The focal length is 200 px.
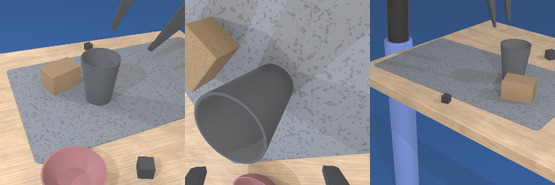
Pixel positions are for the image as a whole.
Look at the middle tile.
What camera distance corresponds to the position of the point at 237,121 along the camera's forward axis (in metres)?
0.236

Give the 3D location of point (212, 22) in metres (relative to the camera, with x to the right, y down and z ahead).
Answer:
(-0.080, -0.085, 0.246)

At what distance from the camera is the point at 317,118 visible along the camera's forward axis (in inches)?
10.32

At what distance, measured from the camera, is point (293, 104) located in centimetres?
26.7

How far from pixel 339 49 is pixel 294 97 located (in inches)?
3.20

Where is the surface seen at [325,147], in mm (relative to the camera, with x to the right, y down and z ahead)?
(64, 73, 279)

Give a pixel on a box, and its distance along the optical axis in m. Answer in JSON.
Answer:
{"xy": [201, 52], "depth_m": 0.224}

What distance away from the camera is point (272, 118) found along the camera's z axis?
182 mm

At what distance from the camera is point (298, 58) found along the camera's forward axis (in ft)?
0.770

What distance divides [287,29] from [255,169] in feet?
0.852

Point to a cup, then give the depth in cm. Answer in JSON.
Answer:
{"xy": [236, 121], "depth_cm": 23.5}

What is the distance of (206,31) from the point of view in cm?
23.1

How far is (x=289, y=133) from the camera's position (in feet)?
0.961

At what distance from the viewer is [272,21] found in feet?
0.744
